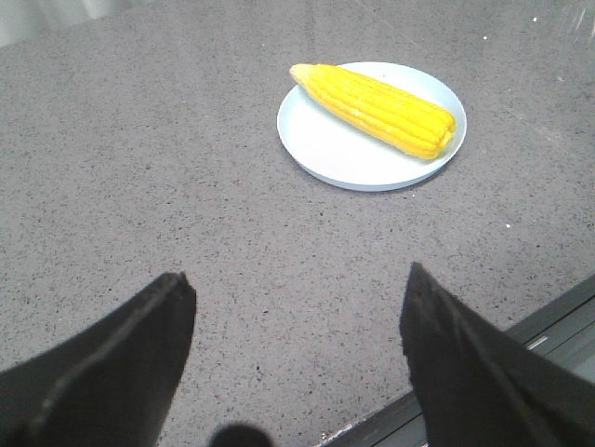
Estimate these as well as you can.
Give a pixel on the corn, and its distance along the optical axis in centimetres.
(x=376, y=106), 42.4cm
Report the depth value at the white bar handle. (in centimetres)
This image doesn't seem to have a white bar handle in it.
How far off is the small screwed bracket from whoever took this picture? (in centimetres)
I don't see the small screwed bracket anywhere in the frame.
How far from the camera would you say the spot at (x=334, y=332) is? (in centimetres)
33.0cm
